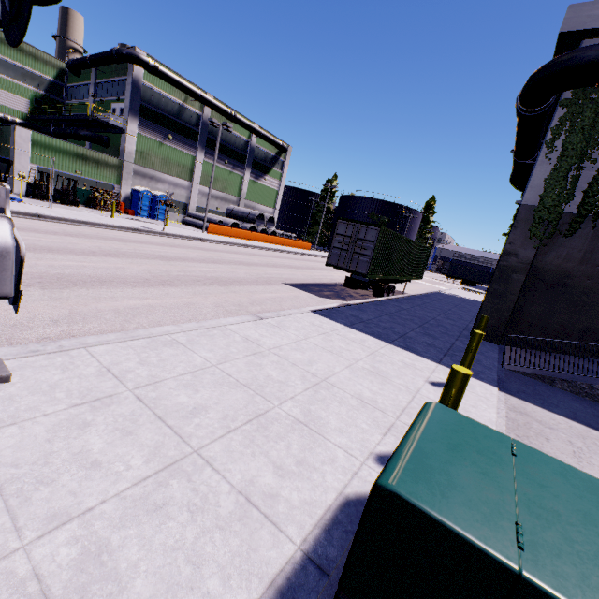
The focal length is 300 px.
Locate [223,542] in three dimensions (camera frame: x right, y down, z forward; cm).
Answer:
(-54, 173, 214)

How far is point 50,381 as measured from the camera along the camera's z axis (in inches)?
132

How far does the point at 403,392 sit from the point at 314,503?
10.1 ft

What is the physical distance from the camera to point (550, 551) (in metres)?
1.42

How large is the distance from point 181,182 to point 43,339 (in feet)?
116

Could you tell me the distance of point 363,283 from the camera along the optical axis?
17516mm

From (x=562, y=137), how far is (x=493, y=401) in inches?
372

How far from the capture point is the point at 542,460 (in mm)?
2174

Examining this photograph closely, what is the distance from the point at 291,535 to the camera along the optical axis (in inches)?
90.6

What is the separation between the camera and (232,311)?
826 centimetres

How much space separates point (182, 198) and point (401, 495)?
3973 centimetres

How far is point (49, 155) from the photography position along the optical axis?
82.9 feet

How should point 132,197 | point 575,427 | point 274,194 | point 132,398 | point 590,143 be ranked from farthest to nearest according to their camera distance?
1. point 274,194
2. point 132,197
3. point 590,143
4. point 575,427
5. point 132,398

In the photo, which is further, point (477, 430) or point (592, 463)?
point (592, 463)

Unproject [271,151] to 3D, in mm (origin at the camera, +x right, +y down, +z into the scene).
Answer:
(-4163, -22366, 45156)

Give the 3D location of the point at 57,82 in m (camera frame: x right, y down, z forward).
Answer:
(-28.93, -25.91, 35.81)

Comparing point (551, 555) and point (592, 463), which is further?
point (592, 463)

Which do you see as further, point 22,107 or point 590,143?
point 22,107

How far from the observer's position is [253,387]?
13.8 ft

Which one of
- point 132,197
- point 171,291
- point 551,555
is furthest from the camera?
point 132,197

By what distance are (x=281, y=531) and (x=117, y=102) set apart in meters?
39.6

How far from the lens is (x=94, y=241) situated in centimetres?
1318

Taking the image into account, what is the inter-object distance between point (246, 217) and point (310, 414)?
121 feet
